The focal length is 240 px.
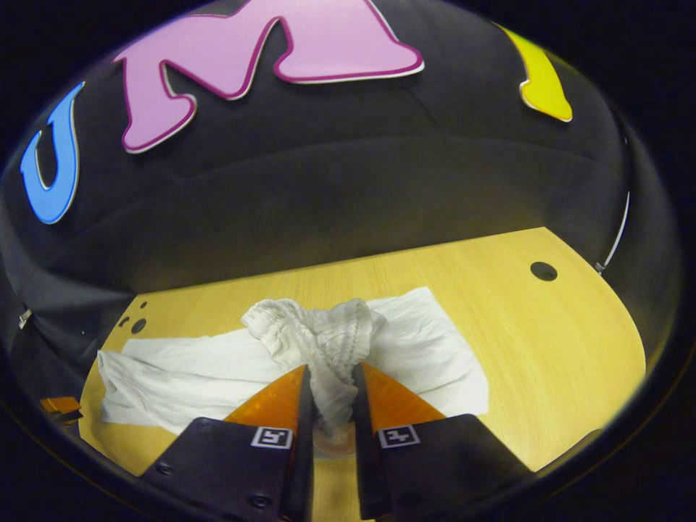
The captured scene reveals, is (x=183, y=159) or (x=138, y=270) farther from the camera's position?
(x=138, y=270)

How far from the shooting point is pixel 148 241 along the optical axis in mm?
300

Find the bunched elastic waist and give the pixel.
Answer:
(315,330)

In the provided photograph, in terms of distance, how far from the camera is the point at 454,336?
0.236 m

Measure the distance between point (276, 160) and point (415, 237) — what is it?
252 mm

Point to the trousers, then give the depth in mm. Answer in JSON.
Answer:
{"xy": [191, 370], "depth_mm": 237}

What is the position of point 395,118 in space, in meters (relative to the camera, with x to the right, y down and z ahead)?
(0.060, -0.191, 0.223)

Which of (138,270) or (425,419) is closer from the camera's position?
(425,419)

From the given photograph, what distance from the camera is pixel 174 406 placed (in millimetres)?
182

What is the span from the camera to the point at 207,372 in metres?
0.237

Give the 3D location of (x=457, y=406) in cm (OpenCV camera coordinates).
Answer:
(11.0, 15.8, 16.6)

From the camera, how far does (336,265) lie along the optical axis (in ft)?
1.292

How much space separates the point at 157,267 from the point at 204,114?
13.37 inches

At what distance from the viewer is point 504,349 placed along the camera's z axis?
8.34 inches

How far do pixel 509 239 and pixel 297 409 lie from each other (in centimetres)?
46.2

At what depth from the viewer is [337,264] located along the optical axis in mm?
395

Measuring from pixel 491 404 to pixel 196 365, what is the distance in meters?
0.375

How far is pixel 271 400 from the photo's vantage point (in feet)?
0.292

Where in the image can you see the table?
[555, 341]
